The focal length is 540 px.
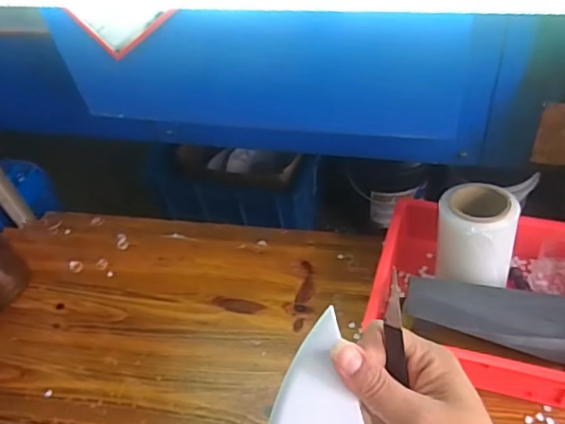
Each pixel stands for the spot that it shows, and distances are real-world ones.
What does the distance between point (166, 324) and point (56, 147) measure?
0.855 m

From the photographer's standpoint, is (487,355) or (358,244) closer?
(487,355)

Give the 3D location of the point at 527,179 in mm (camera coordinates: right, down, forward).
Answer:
(744, -99, 1595)

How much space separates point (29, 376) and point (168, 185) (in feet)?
2.999

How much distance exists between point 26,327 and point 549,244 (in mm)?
843

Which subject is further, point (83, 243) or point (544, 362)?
point (83, 243)

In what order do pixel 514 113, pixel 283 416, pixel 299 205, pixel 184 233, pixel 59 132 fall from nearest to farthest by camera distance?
pixel 283 416, pixel 514 113, pixel 184 233, pixel 59 132, pixel 299 205

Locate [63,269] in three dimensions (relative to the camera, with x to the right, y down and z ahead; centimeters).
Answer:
(-39.2, 10.3, 98.4)

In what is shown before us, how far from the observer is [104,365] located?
0.841m

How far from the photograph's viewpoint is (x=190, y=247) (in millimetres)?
971

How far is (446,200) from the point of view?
750 millimetres

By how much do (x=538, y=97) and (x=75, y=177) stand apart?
123.8cm

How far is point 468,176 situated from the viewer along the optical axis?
163.0 centimetres

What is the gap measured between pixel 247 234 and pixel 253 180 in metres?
0.726

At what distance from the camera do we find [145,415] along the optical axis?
78.2 cm

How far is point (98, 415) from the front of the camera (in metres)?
0.789

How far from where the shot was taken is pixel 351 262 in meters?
0.905

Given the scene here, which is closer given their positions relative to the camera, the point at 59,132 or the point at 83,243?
the point at 83,243

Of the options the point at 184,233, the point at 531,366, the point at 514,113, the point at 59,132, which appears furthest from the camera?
the point at 59,132

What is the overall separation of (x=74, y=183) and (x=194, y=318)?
0.863 meters

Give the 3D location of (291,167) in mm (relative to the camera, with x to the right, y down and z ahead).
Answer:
(33, -142, 1694)

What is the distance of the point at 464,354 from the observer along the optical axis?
27.47 inches

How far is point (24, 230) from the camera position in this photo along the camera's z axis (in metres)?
1.055
